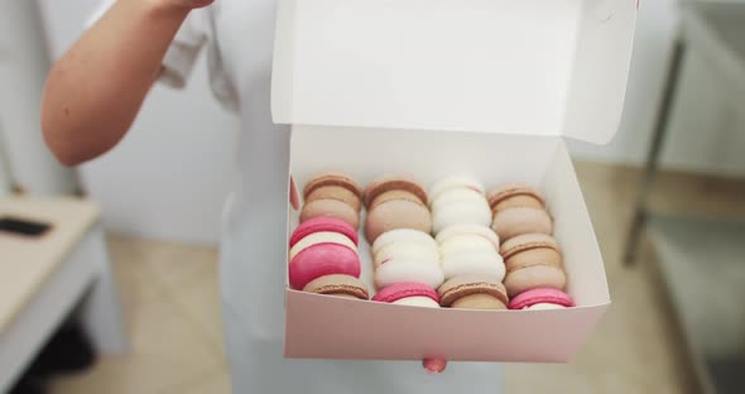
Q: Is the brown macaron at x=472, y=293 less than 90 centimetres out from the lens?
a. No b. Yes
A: b. Yes
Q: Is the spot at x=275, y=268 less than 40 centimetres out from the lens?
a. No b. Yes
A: a. No
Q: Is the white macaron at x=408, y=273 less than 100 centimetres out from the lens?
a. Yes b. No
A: a. Yes
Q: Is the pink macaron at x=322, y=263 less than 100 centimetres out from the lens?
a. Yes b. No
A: a. Yes
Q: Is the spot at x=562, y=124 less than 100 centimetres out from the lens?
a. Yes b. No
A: a. Yes
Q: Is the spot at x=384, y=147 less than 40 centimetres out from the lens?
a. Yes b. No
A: b. No
